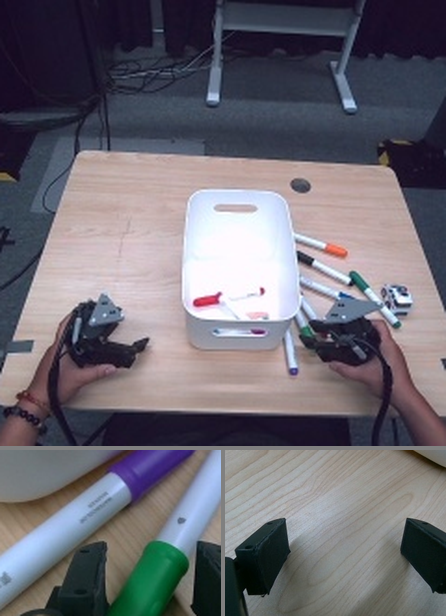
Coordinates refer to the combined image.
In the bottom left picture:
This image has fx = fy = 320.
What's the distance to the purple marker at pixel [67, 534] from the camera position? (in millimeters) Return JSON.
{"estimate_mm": 114}
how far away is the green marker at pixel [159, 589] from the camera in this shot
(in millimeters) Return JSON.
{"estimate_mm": 103}
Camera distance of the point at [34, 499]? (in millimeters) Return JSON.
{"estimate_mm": 124}
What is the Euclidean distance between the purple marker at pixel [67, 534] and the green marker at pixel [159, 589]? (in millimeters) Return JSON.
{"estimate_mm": 38}
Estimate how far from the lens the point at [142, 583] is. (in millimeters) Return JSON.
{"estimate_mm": 103}
